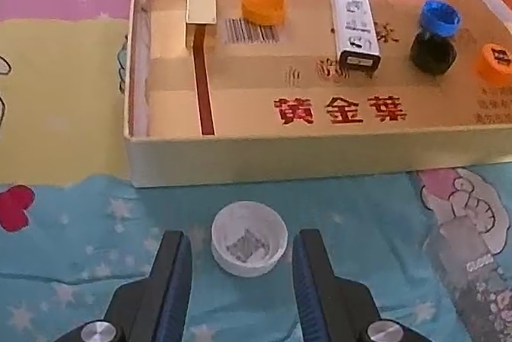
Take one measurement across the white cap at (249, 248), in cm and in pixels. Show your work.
Physical span ≈ 3.2 cm
Edges: (249, 200), (249, 277)
Span in pixels = 277 - 200 = 77 px
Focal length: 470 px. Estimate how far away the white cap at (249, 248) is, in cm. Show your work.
Distance = focal length × physical span / span in pixels = 470 × 3.2 / 77 = 19.5 cm
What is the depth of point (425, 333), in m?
0.168
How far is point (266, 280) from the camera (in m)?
0.180
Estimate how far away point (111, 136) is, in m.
0.220
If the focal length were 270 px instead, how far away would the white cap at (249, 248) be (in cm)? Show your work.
Distance = focal length × physical span / span in pixels = 270 × 3.2 / 77 = 11.2 cm
